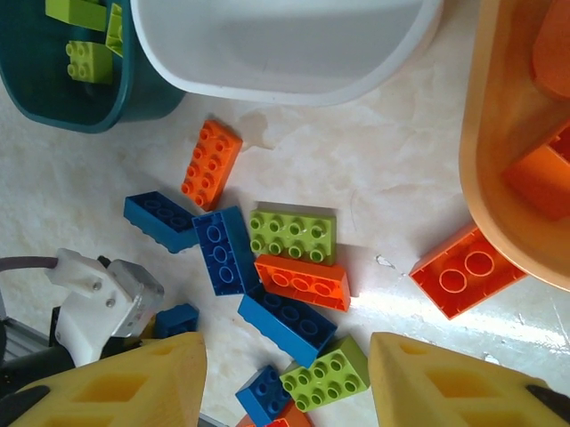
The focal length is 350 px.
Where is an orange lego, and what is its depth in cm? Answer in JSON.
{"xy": [216, 150], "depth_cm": 25.2}
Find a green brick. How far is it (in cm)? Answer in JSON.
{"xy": [305, 237], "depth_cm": 23.4}
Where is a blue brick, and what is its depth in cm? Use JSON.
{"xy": [149, 211], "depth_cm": 28.4}
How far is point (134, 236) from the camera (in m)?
0.35
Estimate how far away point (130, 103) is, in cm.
22.2
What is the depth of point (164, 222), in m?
0.28
